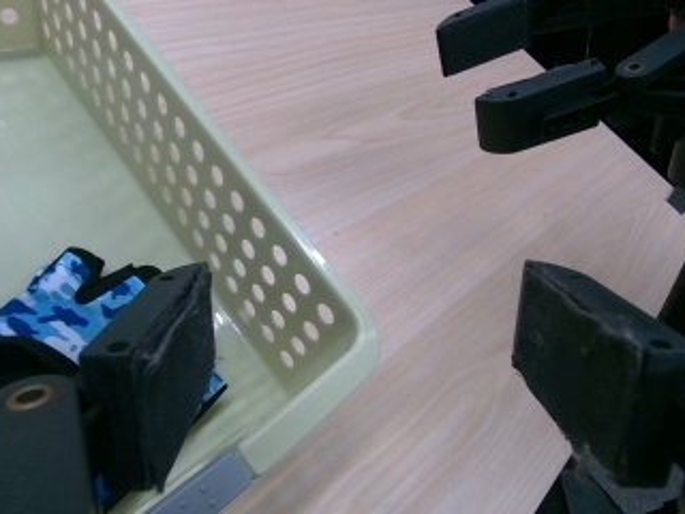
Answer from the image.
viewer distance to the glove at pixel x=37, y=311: 0.182 metres.
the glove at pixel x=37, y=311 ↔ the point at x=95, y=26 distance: 0.142 metres.
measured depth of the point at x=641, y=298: 0.381 metres.
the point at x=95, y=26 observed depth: 0.224 metres.
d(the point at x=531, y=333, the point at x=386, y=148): 0.286 metres.
